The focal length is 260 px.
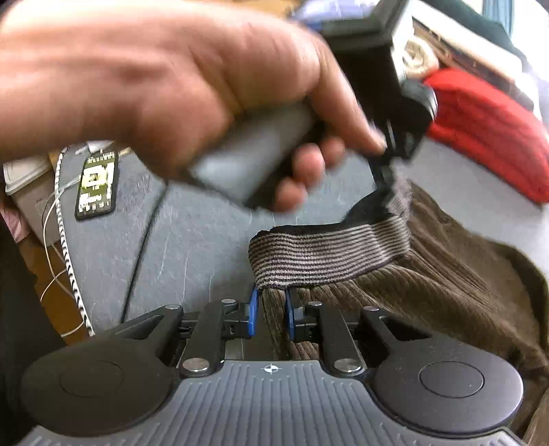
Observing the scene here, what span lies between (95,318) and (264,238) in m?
0.26

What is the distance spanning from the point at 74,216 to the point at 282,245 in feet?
1.51

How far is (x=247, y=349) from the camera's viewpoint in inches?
9.86

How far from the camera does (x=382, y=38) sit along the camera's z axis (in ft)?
0.32

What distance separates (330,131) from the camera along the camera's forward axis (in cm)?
12.6

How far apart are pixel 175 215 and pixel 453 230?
461mm

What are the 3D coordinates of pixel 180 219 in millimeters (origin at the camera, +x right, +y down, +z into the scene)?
(-150, -19, 397)

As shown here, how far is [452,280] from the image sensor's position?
0.928 ft

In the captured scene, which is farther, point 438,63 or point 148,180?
point 438,63

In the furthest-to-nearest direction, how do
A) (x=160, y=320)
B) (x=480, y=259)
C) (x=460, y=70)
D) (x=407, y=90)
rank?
(x=460, y=70) → (x=480, y=259) → (x=407, y=90) → (x=160, y=320)

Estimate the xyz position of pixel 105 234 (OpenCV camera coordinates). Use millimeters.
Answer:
(-282, 4, 369)

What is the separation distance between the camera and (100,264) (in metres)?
0.32

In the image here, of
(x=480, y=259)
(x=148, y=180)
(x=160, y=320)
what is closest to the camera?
(x=160, y=320)

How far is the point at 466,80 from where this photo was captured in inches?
21.26

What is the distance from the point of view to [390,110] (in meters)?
0.15

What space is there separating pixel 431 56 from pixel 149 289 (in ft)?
3.26

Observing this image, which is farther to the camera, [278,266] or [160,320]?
[278,266]

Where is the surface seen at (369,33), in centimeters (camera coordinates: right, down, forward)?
(5.0, -10.5, 10.0)

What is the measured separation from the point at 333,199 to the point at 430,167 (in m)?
0.34

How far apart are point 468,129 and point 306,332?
34.02 inches

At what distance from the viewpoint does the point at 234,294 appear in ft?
1.00

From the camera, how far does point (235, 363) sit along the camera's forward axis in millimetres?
61

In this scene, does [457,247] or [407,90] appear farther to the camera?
[457,247]
